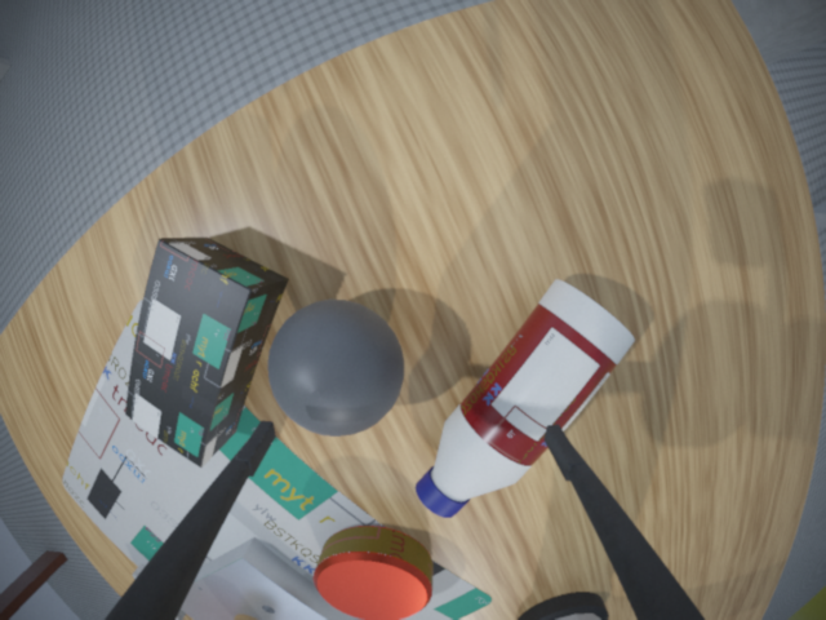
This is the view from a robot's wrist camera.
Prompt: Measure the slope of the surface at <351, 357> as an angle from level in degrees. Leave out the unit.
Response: 37

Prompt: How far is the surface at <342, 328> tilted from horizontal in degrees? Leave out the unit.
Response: 52

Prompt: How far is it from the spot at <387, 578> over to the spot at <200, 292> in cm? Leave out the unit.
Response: 20.7

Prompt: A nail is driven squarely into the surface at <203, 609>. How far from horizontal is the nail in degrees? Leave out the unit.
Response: 90

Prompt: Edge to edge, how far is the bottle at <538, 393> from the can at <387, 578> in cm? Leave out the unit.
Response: 5.3

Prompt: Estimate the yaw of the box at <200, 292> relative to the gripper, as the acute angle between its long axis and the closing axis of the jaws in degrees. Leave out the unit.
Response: 65

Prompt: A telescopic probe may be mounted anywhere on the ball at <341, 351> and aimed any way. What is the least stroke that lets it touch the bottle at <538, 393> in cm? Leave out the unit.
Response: 3.0

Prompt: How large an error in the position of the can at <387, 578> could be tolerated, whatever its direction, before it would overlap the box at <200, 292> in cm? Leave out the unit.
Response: 10.0

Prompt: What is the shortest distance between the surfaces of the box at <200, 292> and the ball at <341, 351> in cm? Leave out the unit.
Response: 1.5

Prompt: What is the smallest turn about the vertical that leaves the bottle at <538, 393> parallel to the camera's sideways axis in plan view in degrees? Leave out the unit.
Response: 55

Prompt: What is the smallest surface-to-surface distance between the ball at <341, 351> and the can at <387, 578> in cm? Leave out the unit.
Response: 9.6

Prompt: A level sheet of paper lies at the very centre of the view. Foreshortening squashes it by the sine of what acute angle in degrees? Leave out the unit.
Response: 79

